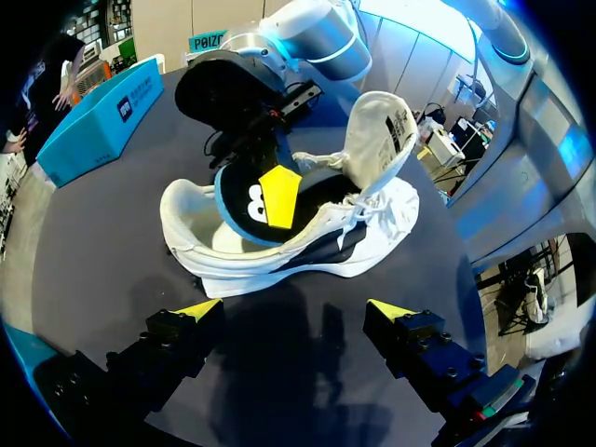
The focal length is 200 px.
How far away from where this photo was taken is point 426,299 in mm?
211

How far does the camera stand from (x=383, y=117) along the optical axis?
110 mm

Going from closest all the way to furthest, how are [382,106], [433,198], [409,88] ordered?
[382,106], [433,198], [409,88]

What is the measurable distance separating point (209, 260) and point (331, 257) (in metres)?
0.101

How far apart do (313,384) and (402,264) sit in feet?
0.603

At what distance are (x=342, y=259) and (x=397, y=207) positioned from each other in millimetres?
79

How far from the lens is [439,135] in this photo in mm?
1558

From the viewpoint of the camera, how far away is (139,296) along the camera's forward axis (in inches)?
6.80

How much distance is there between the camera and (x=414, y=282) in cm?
22.1

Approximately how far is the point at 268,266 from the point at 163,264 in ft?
0.501

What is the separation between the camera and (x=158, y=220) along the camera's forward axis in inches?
8.77

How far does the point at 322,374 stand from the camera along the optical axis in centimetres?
16.3

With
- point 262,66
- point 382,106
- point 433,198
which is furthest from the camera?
point 433,198

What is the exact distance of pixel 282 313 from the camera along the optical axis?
0.628 ft

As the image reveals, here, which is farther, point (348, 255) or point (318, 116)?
point (318, 116)

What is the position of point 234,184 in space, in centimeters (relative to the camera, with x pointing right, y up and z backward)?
(-3.9, 2.7, -11.6)

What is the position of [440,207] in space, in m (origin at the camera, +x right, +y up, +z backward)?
(0.269, 0.039, -0.294)

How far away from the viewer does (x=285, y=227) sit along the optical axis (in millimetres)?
133

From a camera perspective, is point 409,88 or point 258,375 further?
point 409,88

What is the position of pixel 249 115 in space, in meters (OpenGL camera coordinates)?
(-0.041, 0.099, -0.148)

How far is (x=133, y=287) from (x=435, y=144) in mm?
2520

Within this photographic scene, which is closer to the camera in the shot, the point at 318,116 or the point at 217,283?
the point at 217,283

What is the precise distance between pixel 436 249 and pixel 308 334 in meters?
0.229
